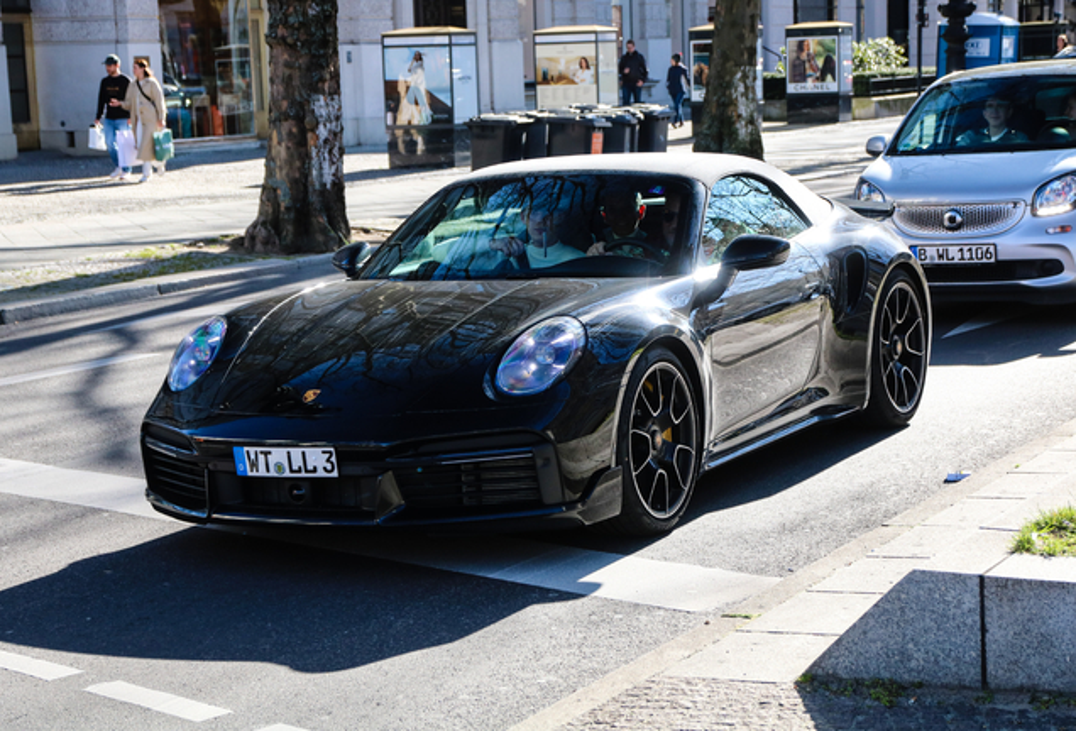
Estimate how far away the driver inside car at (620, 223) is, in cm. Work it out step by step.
Opposite edges: (617, 189), (617, 255)
Actual span ≈ 26.0 cm
Span in pixels = 255 - 189 = 66 px
Focal length ≈ 1510 px
Distance from the camera = focal length * actual span / span in pixels = 1510 * 26.0 / 66 = 594.8 cm
